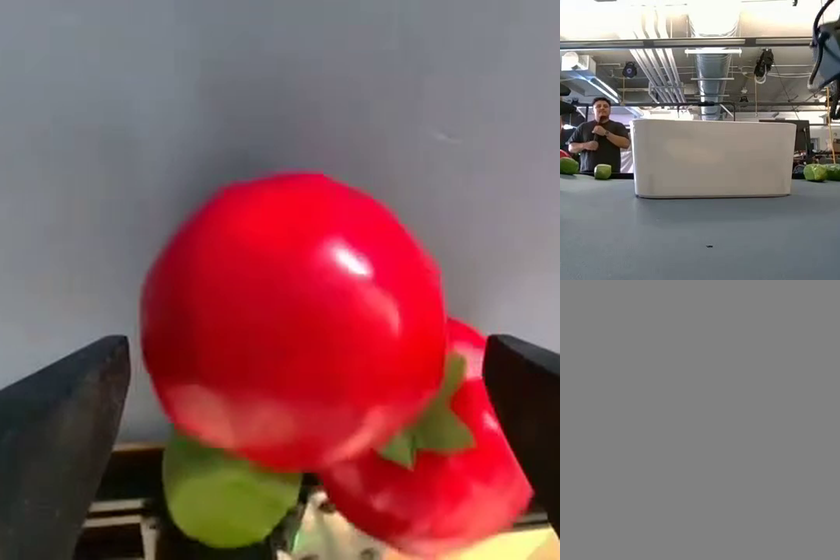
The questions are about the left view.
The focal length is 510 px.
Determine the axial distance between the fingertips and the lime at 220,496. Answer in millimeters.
34 millimeters
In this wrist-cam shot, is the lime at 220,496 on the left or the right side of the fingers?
left
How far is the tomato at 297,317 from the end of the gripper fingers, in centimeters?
1.5 centimeters
